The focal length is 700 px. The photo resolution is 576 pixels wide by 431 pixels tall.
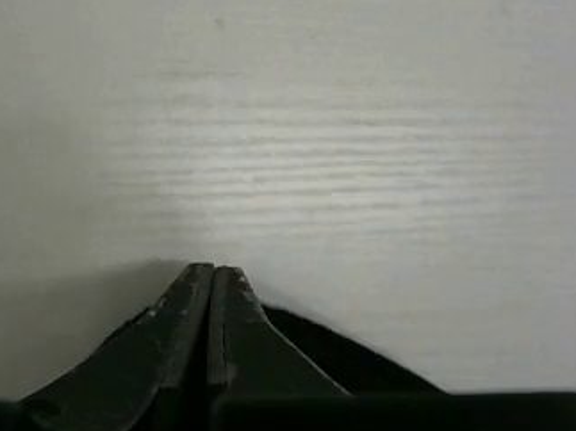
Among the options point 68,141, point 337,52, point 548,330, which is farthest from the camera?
point 548,330

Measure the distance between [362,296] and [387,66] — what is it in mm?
58

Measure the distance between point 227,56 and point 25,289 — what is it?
2.78 inches

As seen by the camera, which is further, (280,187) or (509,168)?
(509,168)

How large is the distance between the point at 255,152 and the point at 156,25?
0.037 m

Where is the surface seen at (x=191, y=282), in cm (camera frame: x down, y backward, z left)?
(1.2, -12.7, 1.8)

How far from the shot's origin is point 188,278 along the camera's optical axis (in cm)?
13.1

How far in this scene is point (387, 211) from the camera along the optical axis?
17.8 centimetres

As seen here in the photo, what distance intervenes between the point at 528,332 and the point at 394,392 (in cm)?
4.4

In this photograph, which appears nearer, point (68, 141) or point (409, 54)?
point (68, 141)

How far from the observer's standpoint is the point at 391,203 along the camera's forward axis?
17.8 cm

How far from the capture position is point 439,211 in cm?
18.2

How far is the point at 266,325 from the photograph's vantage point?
10.6 centimetres

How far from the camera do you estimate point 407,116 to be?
0.586 feet

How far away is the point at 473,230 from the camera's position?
0.609 ft

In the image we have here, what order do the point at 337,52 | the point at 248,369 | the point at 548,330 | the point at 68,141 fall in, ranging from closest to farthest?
1. the point at 248,369
2. the point at 68,141
3. the point at 337,52
4. the point at 548,330

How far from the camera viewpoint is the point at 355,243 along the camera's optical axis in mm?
175

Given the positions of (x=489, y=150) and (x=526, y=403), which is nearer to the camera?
(x=526, y=403)

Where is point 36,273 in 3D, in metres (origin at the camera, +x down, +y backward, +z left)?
(0.013, -0.150, 0.056)

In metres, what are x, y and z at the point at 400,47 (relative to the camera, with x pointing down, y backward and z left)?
(-0.043, -0.177, -0.028)

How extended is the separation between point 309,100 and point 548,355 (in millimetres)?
96

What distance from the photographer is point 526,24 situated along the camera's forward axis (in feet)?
0.621

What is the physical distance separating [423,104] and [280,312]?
0.064 m
